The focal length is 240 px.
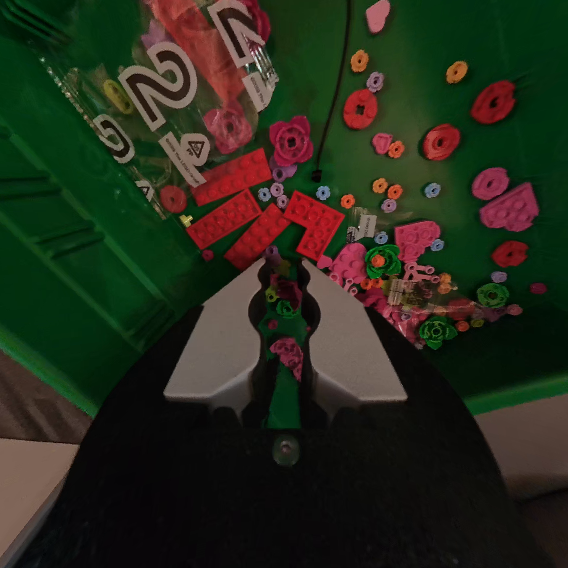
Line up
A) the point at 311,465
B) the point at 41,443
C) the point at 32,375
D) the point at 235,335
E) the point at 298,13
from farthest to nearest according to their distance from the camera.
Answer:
1. the point at 41,443
2. the point at 32,375
3. the point at 298,13
4. the point at 235,335
5. the point at 311,465

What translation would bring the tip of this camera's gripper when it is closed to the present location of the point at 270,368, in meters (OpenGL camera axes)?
(-0.010, -0.078, -0.023)

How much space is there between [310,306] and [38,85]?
0.16 m

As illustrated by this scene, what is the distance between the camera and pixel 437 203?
133 mm

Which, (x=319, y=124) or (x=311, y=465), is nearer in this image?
(x=311, y=465)

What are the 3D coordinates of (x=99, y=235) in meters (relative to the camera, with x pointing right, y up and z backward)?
(-0.082, 0.022, -0.106)

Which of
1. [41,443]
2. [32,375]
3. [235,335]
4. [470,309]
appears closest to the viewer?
[235,335]

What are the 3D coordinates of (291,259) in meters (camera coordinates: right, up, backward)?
(0.005, 0.016, -0.155)

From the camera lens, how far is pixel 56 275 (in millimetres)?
86

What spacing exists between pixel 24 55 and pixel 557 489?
53.8 centimetres

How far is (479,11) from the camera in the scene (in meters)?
0.10

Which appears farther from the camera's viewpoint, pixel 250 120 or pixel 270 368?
pixel 270 368

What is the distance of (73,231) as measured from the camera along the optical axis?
97 mm

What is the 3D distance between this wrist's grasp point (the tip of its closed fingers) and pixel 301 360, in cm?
8.2

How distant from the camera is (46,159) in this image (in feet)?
0.32

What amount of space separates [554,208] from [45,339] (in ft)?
0.73

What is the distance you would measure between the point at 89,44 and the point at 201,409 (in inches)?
6.59

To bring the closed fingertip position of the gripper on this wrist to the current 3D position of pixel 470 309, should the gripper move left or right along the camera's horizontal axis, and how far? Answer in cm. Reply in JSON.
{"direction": "right", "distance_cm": 12.2}

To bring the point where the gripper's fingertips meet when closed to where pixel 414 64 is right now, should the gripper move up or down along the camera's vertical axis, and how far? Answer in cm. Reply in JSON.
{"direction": "up", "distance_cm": 8.4}

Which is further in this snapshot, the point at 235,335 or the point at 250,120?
the point at 250,120

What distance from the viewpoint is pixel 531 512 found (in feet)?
0.90

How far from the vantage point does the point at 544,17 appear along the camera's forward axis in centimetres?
8.6

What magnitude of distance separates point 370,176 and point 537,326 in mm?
139

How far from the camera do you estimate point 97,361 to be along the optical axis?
0.287 ft

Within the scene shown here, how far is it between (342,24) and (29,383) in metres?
2.25

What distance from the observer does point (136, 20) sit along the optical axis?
0.11 m

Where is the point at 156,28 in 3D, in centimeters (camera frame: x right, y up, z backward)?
(-5.6, 11.2, -10.4)
